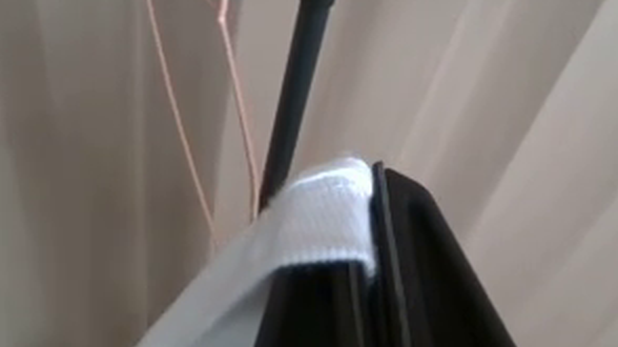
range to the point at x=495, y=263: 46.4 in
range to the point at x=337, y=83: 33.6 in
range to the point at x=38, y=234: 40.2 in
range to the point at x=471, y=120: 36.1 in
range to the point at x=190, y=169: 36.9 in
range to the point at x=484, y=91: 34.6 in
